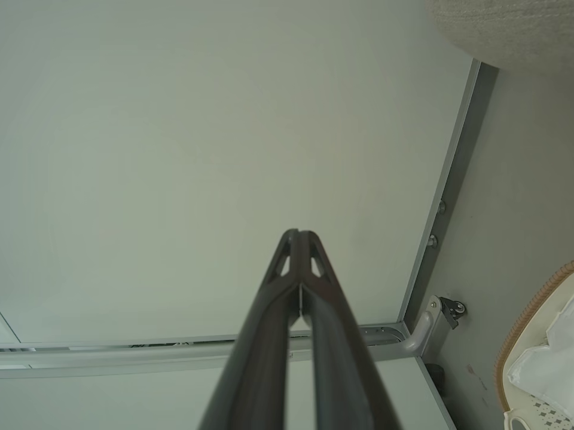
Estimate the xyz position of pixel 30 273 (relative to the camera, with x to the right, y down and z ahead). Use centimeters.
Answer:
(-64.2, 14.8, 71.7)

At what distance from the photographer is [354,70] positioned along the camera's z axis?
1.839 feet

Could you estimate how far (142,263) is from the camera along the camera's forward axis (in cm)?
73.7

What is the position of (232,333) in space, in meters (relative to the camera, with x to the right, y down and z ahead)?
(-0.165, 0.363, 0.895)

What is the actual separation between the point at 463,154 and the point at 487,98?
134 mm

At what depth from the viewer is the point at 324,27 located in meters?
0.522

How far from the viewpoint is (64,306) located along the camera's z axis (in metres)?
0.784

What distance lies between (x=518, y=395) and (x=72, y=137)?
0.885 m

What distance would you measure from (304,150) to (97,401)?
2.520ft

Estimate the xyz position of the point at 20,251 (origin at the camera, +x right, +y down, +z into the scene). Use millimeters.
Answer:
(-634, 86, 682)

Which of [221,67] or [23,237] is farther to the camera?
[23,237]

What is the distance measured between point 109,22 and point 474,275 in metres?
0.911

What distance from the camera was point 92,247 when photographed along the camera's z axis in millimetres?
700

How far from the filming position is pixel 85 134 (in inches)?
22.54

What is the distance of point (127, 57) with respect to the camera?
52.3cm

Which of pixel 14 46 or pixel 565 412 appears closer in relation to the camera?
pixel 565 412

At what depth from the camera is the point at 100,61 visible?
52.0 cm

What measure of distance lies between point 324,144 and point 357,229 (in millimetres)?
243

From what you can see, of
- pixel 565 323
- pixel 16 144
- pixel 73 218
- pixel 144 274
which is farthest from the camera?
pixel 144 274

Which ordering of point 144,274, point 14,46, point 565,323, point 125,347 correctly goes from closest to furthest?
point 565,323 < point 14,46 < point 144,274 < point 125,347

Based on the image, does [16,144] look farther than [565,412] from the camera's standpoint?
Yes

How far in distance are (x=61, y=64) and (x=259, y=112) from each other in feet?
1.188

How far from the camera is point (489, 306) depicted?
634 millimetres
